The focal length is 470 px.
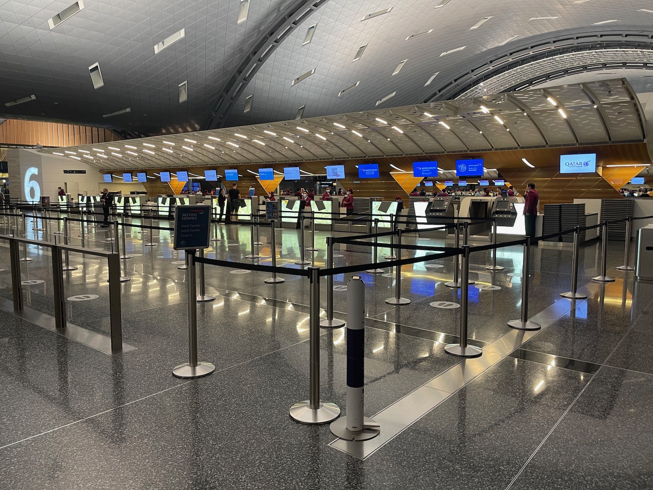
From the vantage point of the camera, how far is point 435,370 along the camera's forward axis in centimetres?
459

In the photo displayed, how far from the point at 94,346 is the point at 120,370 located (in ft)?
3.04

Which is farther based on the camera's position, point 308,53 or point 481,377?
point 308,53

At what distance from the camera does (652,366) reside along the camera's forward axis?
15.4ft

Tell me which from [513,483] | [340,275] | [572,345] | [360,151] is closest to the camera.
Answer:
[513,483]

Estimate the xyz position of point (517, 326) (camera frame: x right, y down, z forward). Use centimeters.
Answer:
(248, 106, 606)

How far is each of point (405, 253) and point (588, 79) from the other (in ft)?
227

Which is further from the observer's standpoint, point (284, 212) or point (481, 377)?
point (284, 212)

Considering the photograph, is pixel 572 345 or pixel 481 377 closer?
pixel 481 377

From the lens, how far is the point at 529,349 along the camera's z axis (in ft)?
17.1

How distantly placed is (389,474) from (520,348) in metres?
3.00

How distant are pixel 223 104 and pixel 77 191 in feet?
59.1

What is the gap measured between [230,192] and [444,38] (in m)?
32.7

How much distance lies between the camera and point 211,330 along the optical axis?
19.2 feet

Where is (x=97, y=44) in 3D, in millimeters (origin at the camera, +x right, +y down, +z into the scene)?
(-18137, -15911, 37031)

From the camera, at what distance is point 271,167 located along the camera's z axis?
3550 cm

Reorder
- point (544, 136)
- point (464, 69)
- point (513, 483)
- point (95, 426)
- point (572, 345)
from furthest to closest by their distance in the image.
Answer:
point (464, 69), point (544, 136), point (572, 345), point (95, 426), point (513, 483)

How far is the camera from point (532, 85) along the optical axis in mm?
72625

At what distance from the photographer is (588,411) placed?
3.71 m

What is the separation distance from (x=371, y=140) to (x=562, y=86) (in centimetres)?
1231

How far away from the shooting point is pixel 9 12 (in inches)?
1264

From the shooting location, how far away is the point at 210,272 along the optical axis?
1003cm

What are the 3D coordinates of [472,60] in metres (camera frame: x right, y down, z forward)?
(18.08, -22.73, 57.66)
